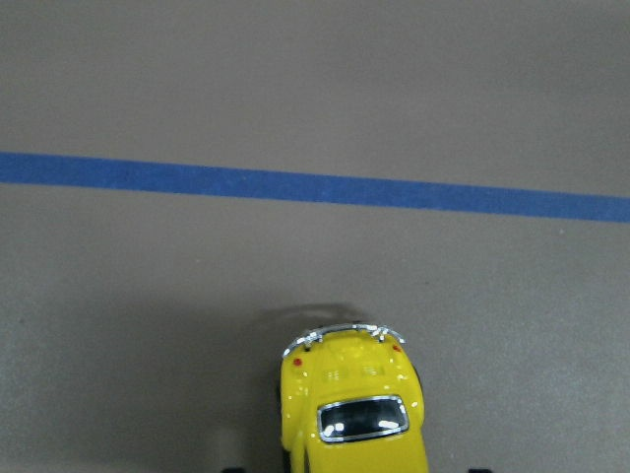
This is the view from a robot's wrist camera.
1. how far apart the spot at pixel <369, 35> and the spot at pixel <523, 80>
In mm, please. No need to be exact. Answer in JSON.
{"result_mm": 61}
2. how far away is the spot at pixel <369, 35> from the camera in this shot
In mm, please. No need to be exact. Answer in JSON.
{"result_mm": 165}
3. Along the viewing direction, how far away is the spot at pixel <541, 184> (mm)? No need to be exact. Answer in JSON.
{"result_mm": 174}
4. Distance, the spot at pixel <241, 352> to the spot at pixel <380, 31> (mm)? No need to be exact. Answer in JSON.
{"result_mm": 126}
5. Estimate the distance from the camera to the spot at pixel <241, 352>. In mm, please. No need to be exact. Answer in JSON.
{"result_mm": 159}
